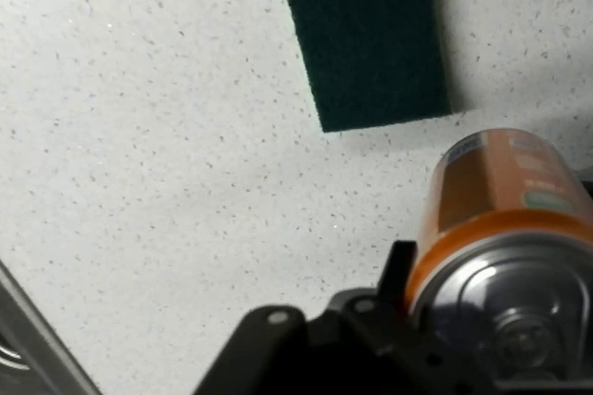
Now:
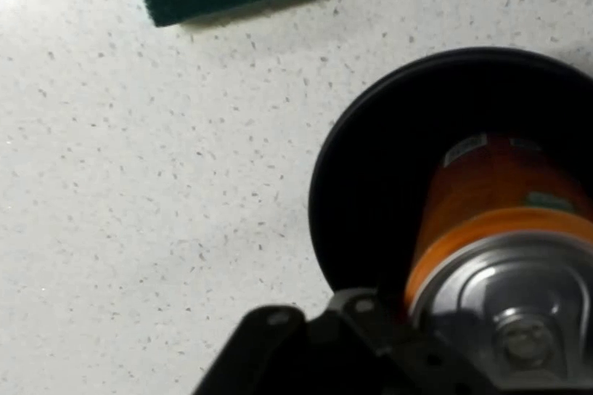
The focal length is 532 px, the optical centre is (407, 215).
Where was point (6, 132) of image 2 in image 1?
[173, 190]
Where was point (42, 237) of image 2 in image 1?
[190, 269]
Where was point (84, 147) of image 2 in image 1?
[238, 205]
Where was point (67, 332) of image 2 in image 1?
[198, 340]
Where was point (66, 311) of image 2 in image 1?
[200, 324]
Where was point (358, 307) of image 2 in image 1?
on the gripper
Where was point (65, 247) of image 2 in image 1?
[209, 277]
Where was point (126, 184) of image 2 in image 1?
[269, 233]
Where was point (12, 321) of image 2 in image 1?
[152, 330]
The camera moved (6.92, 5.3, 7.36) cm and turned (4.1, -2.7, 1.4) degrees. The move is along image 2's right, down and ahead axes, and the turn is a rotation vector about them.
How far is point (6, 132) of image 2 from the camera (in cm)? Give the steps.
Same point in image 1: (173, 190)
Lens distortion: small
Without the rotation = (173, 190) rotated by (-4.1, 2.7, -1.4) degrees = (202, 234)
Shift in x = 202 - 6 = 196 px
Pixels from centre = 202 - 407 = -205 px
Depth = (focal length * move right - pixels from centre * move ahead) / shift = (532 * 6.92 - (-205) * 7.36) / 196 = (3681.44 - (-1508.8)) / 196 = 5190.24 / 196 = 26.5 cm
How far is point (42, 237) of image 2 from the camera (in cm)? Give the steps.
Same point in image 1: (190, 269)
Lens distortion: small
Without the rotation = (190, 269) rotated by (-4.1, 2.7, -1.4) degrees = (219, 311)
Shift in x = 219 - 42 = 177 px
Pixels from centre = 219 - 407 = -188 px
Depth = (focal length * move right - pixels from centre * move ahead) / shift = (532 * 6.92 - (-188) * 7.36) / 177 = (3681.44 - (-1383.68)) / 177 = 5065.12 / 177 = 28.6 cm
